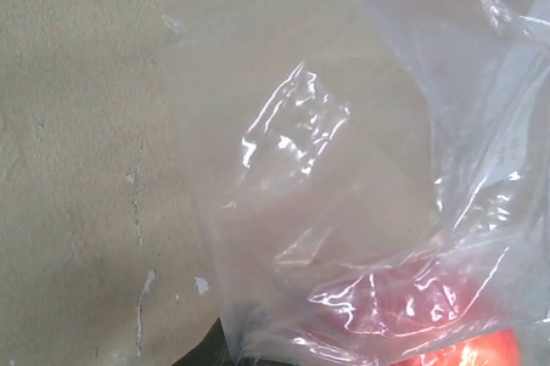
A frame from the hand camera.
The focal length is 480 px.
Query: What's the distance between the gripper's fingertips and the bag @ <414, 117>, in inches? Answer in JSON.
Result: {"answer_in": 5.2}
